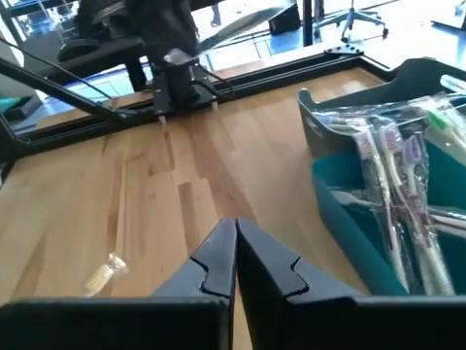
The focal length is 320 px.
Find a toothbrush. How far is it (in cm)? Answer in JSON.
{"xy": [363, 137], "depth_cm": 32.2}
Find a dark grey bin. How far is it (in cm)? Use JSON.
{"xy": [415, 83], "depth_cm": 45.0}
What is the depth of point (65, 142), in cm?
63.1
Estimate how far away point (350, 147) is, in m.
0.34
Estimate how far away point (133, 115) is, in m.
0.62
